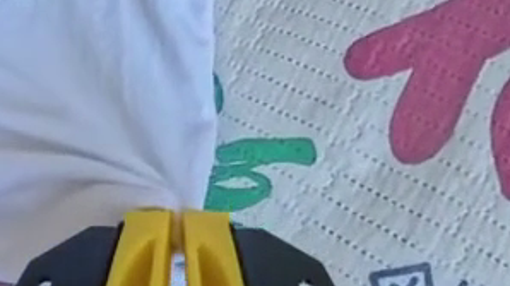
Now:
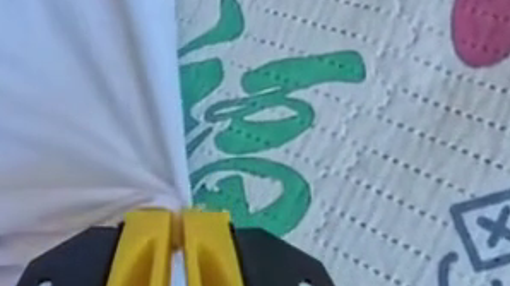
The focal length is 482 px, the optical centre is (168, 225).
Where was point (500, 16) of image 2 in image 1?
[431, 123]
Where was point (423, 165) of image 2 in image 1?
[352, 238]
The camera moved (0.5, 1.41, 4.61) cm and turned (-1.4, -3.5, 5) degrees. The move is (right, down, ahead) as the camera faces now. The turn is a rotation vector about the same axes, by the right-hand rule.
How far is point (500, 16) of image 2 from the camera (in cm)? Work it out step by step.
In image 1: (431, 123)
Lens distortion: too large to triangulate
Depth by eye ≈ 14.2 cm
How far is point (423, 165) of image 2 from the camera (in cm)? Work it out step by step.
In image 1: (352, 238)
Lens distortion: too large to triangulate
Depth by eye ≈ 15.7 cm
